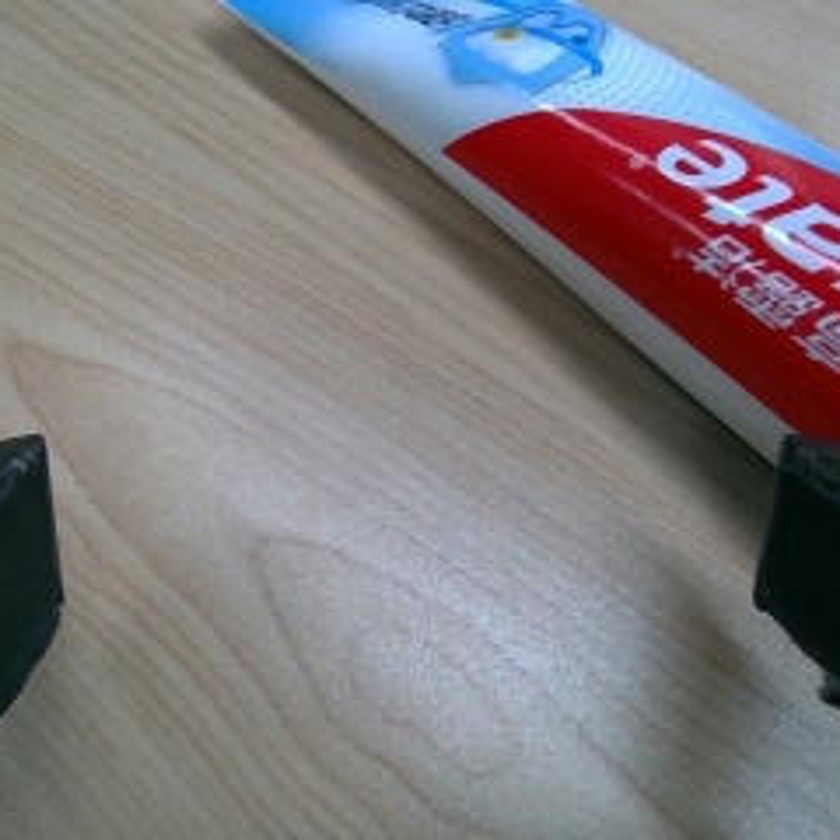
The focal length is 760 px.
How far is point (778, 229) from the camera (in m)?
0.099
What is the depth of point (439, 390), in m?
0.126
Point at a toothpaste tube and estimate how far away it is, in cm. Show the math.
Position in the image: (733, 194)
Endpoints: (619, 329), (750, 106)
Size in the image = √((750 − 619)² + (329 − 106)²) = 259 px
Actual size ≈ 3.8 cm
Distance from the camera = focal length × actual size ÷ size in the image = 760 × 3.8 ÷ 259 = 11.2 cm
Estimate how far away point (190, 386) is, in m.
0.127
